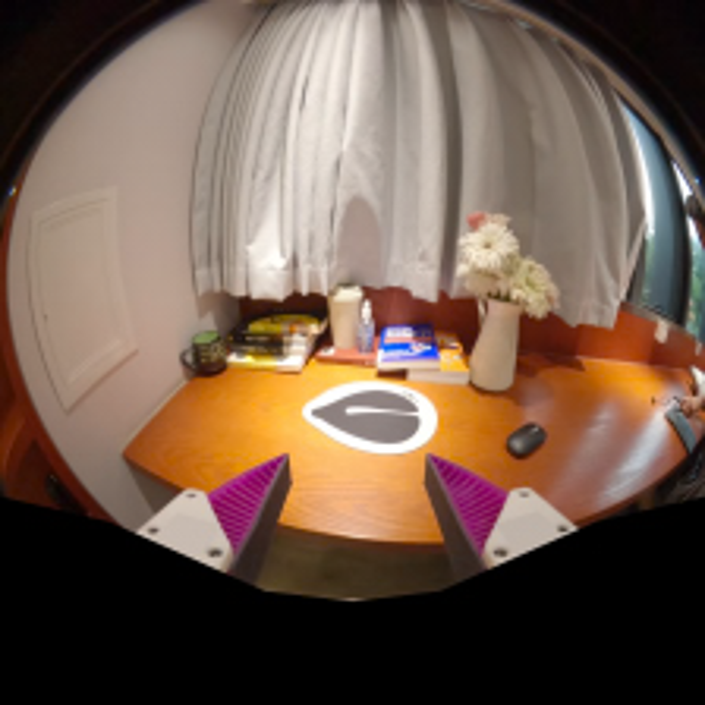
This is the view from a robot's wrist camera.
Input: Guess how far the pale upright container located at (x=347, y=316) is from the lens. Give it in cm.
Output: ~69cm
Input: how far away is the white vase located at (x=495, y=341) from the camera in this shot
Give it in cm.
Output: ~56cm
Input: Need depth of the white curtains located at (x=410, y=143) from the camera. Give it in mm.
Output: ~523mm
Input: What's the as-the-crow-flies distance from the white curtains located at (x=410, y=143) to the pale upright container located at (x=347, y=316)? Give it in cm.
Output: ~48cm
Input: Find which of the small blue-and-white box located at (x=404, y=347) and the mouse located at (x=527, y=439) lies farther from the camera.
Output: The small blue-and-white box
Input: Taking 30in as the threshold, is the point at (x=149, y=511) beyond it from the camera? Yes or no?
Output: No
